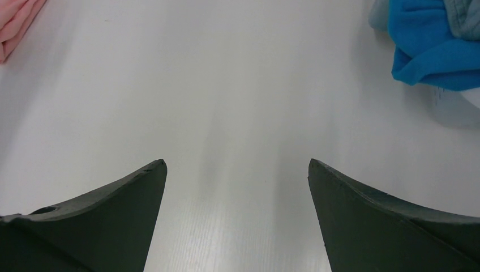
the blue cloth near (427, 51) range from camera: 16.7 centimetres
